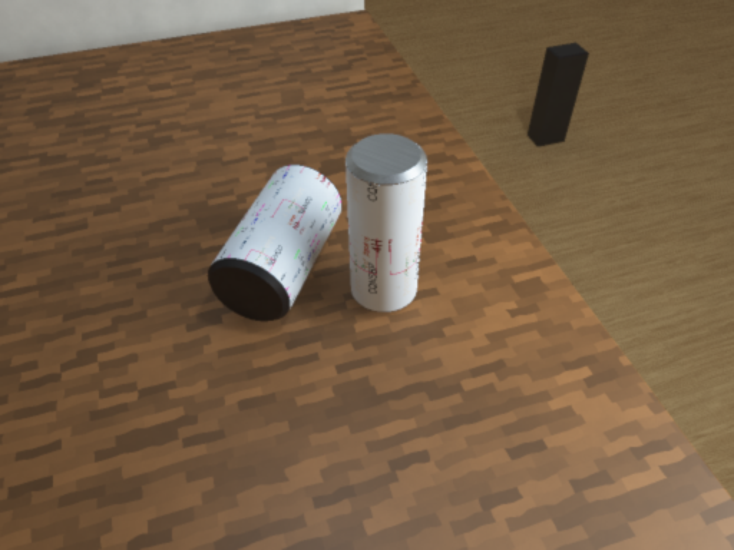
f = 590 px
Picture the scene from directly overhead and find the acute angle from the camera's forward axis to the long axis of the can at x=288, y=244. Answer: 18°
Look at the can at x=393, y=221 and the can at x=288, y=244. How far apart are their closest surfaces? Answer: 0.028m
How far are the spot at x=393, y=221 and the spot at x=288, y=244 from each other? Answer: 0.088m
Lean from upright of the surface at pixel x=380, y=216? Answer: 0°
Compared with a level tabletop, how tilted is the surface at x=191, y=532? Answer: 0°
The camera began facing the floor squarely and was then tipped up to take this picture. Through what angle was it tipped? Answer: 43°
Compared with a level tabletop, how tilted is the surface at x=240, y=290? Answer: 90°
